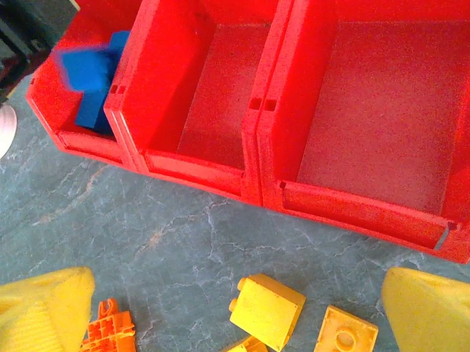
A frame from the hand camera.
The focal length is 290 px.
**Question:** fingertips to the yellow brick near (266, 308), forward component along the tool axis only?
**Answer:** approx. 2.4 in

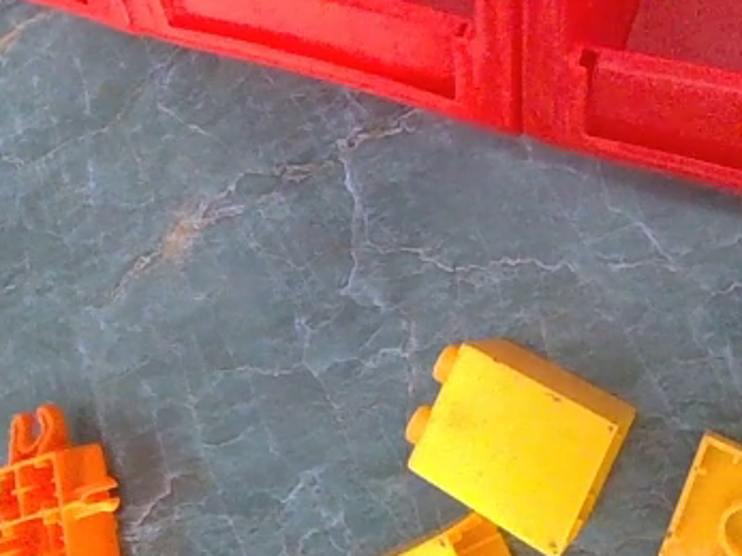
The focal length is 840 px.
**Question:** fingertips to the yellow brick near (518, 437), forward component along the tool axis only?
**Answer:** approx. 2.7 in

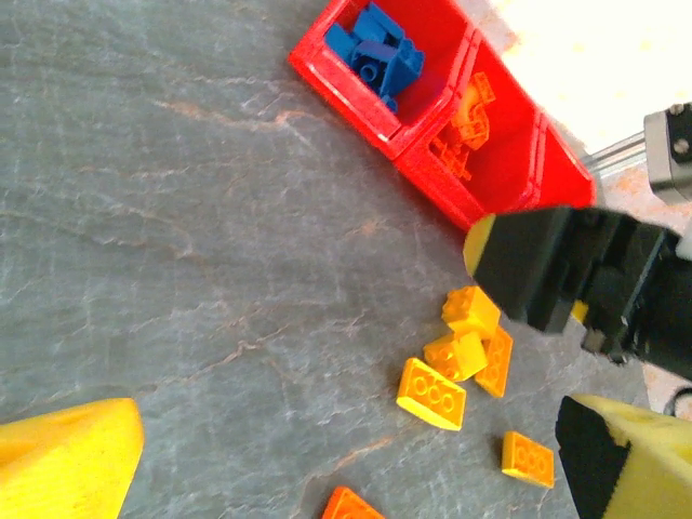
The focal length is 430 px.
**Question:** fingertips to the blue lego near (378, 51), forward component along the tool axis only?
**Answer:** approx. 12.9 in

